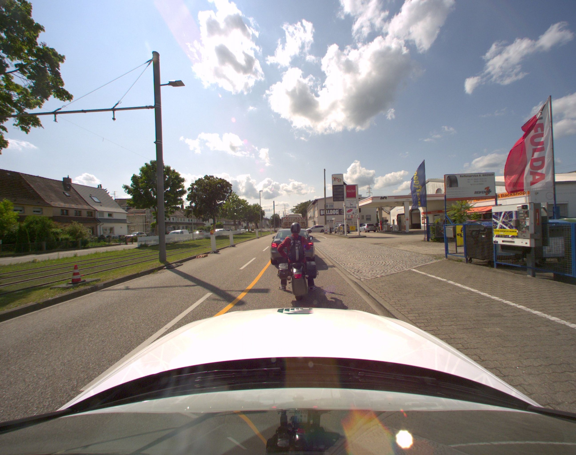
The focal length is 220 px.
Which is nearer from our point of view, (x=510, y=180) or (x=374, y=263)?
(x=374, y=263)

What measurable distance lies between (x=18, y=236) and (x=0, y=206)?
578 centimetres

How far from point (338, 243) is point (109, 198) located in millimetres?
48003

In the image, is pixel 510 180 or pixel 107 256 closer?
pixel 510 180

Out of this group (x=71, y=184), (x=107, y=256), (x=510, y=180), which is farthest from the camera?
(x=71, y=184)

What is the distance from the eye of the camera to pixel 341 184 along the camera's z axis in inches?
1002

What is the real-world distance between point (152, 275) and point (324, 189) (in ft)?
104

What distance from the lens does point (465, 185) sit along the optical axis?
823cm

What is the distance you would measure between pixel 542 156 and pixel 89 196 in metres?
54.8

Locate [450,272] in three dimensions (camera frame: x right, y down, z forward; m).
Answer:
(4.42, 1.28, 6.01)

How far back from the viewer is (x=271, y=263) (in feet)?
29.4

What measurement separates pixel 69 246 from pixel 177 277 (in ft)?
83.4

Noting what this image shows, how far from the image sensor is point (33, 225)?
2197cm

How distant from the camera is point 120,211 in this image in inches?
1642

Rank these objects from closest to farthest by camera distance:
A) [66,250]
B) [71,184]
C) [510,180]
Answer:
[510,180], [66,250], [71,184]

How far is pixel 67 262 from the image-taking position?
12359 mm

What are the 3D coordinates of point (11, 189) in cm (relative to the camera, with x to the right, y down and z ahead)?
(-3557, -459, 2731)

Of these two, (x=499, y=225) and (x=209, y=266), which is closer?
(x=499, y=225)

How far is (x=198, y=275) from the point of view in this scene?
7.18m

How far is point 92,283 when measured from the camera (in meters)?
6.28

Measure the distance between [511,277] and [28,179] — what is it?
50144 millimetres

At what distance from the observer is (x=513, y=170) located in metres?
8.88

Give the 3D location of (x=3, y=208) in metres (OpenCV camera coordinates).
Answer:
(-28.27, -1.73, 21.11)
